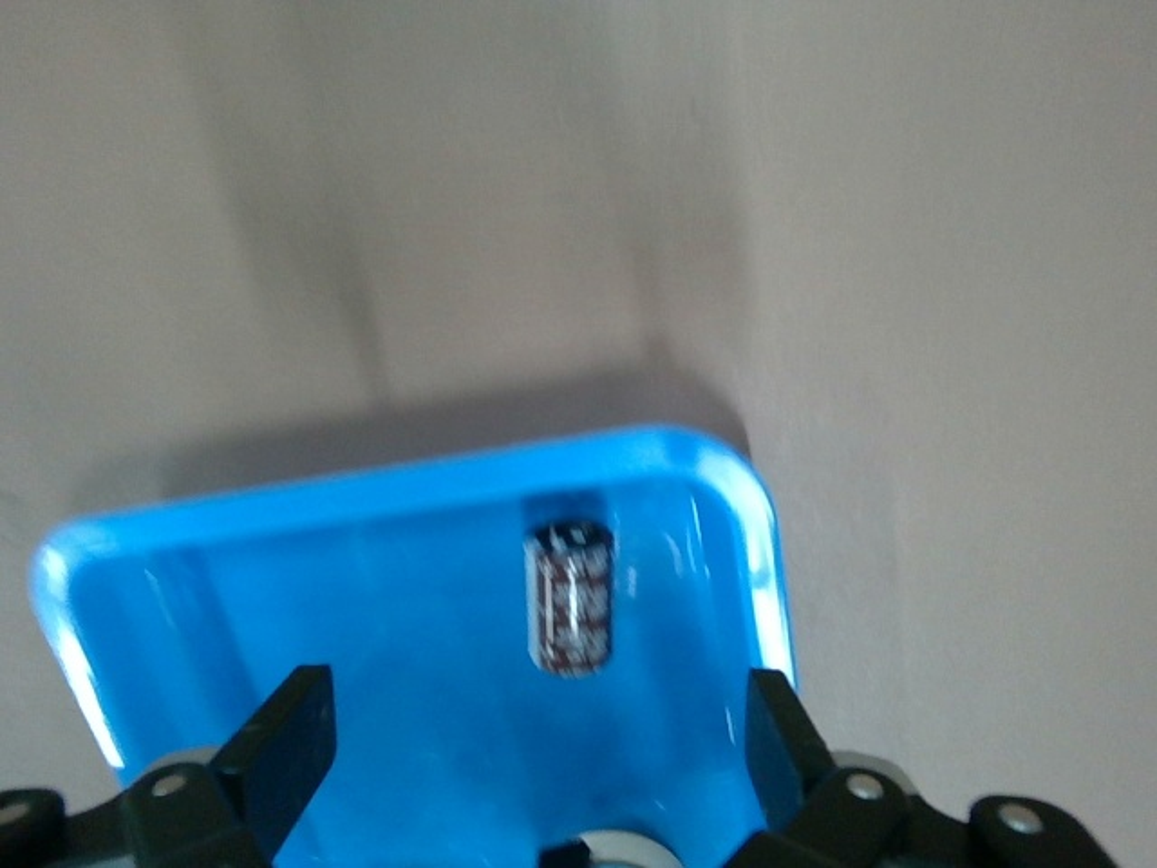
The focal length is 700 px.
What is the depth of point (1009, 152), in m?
0.20
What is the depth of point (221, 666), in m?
0.29
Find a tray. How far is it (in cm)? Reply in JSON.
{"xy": [272, 597], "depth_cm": 27.4}
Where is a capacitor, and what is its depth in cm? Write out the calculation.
Location: (570, 594)
Opposite edges: (569, 521), (569, 677)
Span in the image = 677 - 521 = 156 px
Real span ≈ 5.3 cm
Depth = focal length × real span / span in the image = 700 × 5.3 / 156 = 23.8 cm
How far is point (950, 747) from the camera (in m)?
0.27
